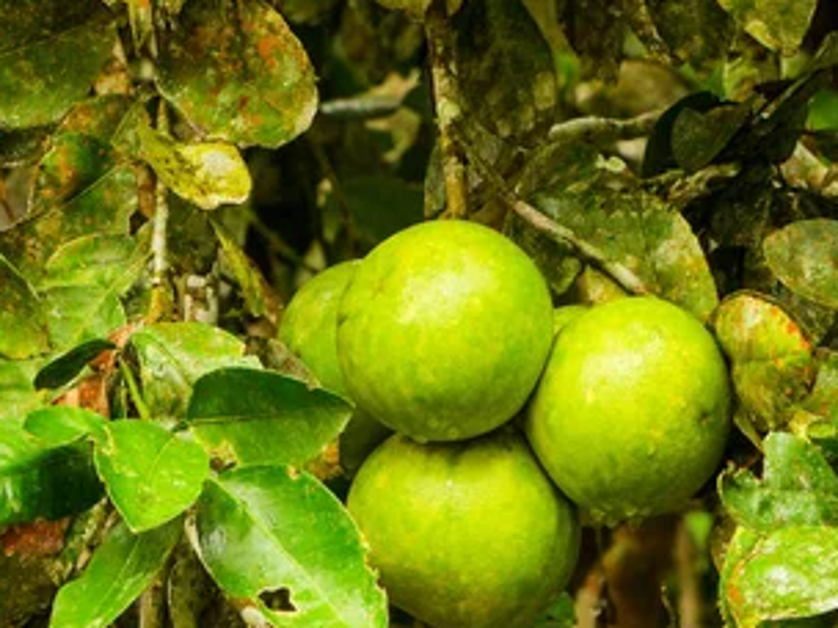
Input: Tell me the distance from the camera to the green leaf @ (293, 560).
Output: 137 centimetres.
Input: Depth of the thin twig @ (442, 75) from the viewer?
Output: 169 centimetres.
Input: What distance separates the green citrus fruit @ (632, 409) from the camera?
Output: 152 centimetres.
